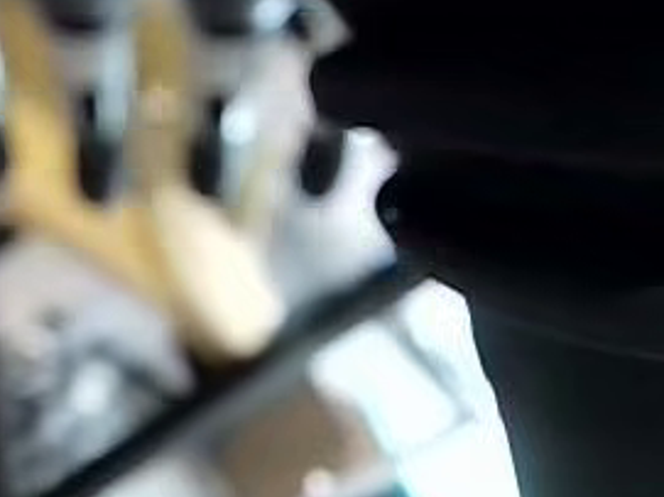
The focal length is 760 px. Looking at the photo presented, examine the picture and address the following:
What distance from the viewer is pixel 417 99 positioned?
72 mm

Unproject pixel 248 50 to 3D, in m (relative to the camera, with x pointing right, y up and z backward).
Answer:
(-0.015, 0.035, -0.141)

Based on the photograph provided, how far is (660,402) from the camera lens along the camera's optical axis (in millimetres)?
81

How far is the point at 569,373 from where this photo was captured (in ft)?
0.278

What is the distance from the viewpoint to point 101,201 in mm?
177

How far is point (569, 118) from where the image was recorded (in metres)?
0.064

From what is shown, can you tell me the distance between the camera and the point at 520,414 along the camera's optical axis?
3.65 inches

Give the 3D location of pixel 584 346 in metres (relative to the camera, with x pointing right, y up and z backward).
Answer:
(0.024, -0.010, -0.080)

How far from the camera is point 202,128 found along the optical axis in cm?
15.7

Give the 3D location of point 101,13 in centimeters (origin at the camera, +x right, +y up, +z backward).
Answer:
(-3.9, 3.9, -12.8)

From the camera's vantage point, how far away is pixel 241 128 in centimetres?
15.8

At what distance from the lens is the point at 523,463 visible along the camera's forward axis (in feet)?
0.314
